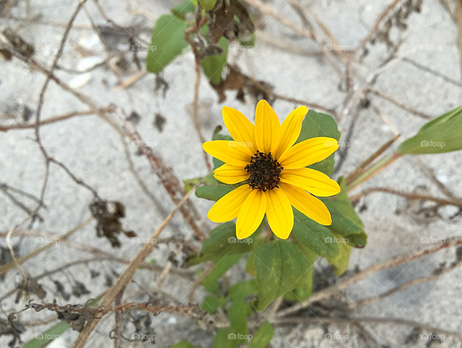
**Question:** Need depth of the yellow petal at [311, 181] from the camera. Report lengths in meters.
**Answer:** 0.168 meters.

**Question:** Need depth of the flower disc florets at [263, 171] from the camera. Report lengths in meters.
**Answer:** 0.174 meters.

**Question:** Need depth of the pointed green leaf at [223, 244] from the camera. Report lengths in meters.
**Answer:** 0.204 meters.

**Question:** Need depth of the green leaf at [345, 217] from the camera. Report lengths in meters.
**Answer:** 0.197 meters.

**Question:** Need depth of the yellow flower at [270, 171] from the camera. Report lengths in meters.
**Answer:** 0.176 meters.

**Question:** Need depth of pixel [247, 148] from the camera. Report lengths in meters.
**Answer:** 0.178 meters.

